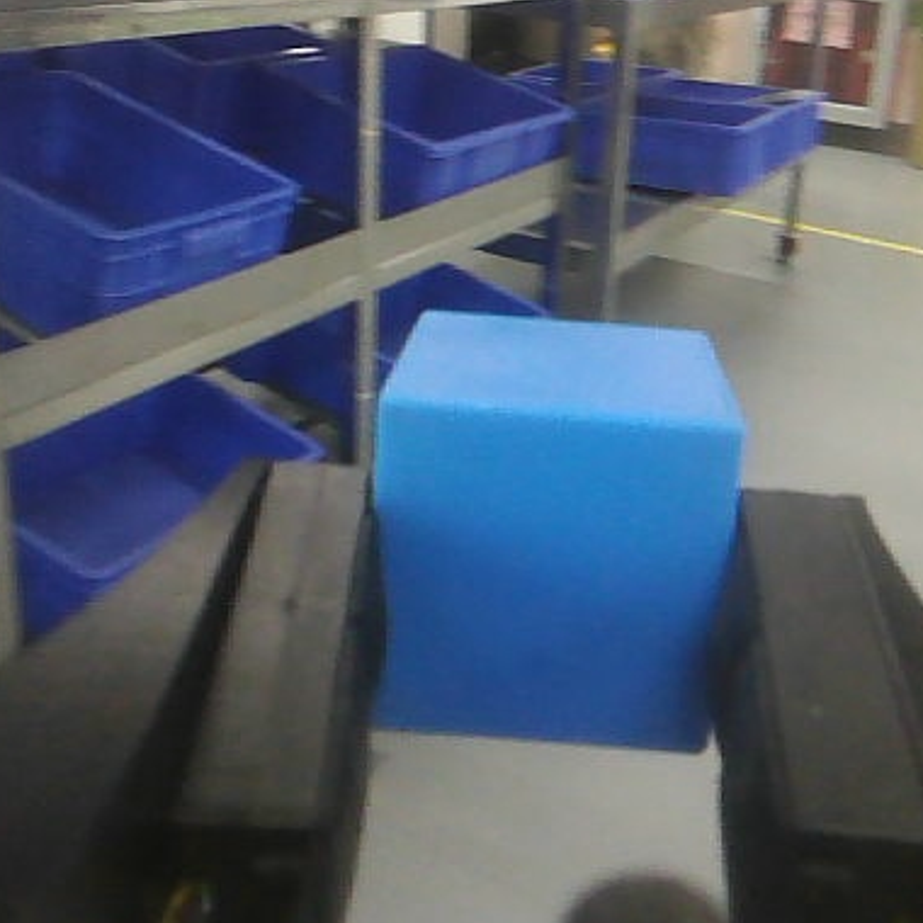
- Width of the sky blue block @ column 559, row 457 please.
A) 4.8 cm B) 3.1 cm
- B) 3.1 cm
